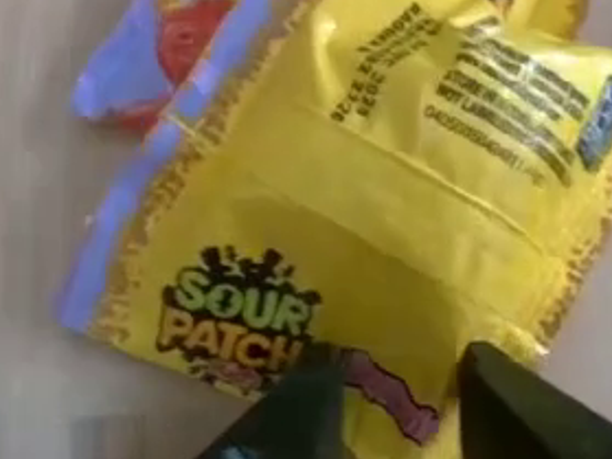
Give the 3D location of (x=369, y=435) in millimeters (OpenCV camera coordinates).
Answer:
(9, 30, 101)

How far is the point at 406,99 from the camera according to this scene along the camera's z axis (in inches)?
3.77

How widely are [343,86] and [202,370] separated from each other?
4.5 cm

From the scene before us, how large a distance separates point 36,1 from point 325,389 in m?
0.082

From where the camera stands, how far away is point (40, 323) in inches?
4.23

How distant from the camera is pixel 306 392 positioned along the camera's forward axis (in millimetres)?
86

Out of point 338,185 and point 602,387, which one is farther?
point 602,387

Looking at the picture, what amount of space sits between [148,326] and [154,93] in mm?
37

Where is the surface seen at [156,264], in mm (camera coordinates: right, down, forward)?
(-21, 5, 101)

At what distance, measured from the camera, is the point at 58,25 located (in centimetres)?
12.1

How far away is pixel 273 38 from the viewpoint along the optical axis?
0.102 meters

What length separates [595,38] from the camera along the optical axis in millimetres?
139

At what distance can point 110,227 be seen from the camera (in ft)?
0.340

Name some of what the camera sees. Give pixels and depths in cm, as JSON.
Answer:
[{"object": "yellow packets", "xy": [374, 200], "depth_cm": 9.5}]

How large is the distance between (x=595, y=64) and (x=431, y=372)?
5.0 cm

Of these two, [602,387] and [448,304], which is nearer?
[448,304]

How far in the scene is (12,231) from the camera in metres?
0.111
